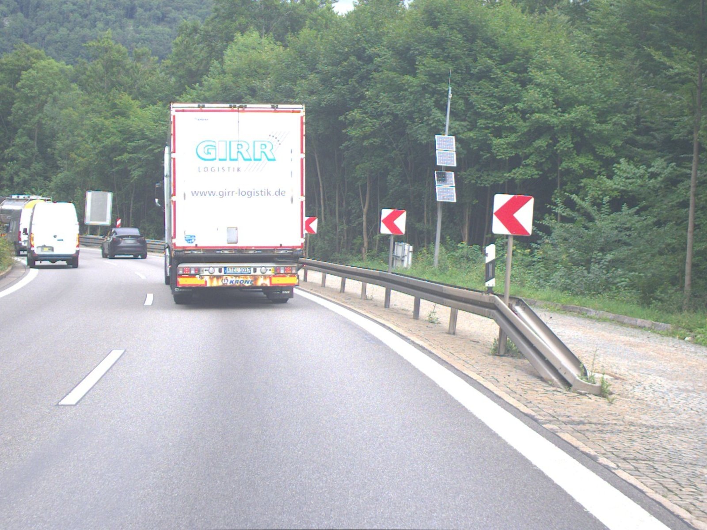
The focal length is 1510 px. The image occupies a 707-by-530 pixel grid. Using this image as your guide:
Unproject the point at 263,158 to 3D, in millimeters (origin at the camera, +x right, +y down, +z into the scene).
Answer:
(-1679, -1961, 28048)

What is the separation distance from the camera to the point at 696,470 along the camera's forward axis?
10341 mm

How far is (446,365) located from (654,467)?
719 cm

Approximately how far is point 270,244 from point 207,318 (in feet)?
8.20

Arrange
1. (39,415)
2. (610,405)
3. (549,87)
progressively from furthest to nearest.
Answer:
(549,87) > (610,405) > (39,415)

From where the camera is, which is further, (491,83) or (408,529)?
(491,83)

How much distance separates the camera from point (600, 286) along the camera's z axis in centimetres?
4725

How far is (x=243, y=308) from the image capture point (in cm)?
2965

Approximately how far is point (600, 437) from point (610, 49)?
208ft

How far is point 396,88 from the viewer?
72437 mm

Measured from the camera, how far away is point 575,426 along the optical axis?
12401 mm

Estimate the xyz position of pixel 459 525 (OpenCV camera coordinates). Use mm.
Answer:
(553, 1354, 7923)

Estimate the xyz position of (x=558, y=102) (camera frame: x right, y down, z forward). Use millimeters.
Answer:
(8833, -6959, 65278)

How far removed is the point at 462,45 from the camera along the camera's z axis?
69.3 meters

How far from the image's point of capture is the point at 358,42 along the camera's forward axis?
7868 centimetres

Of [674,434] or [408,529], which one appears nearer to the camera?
[408,529]

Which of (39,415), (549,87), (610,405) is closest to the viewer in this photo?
(39,415)

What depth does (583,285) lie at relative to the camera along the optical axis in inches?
1868

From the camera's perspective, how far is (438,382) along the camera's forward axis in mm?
15573

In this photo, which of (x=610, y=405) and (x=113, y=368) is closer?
(x=610, y=405)

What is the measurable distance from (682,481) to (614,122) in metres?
59.2

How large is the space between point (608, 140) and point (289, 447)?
2244 inches

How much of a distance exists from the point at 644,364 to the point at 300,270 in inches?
344
